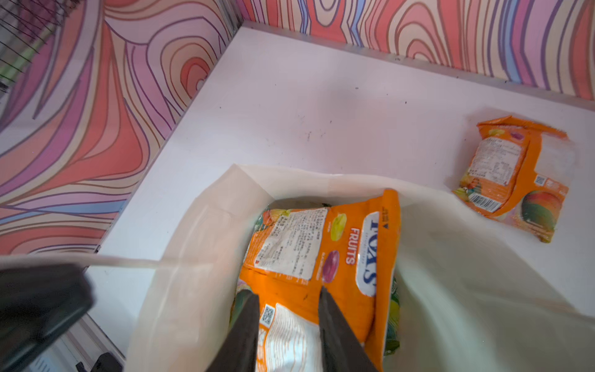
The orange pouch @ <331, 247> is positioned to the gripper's right.
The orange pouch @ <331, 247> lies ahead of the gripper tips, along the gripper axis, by 0.039 m.
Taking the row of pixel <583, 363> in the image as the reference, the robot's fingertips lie above it.
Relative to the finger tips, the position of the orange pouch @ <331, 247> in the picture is higher.
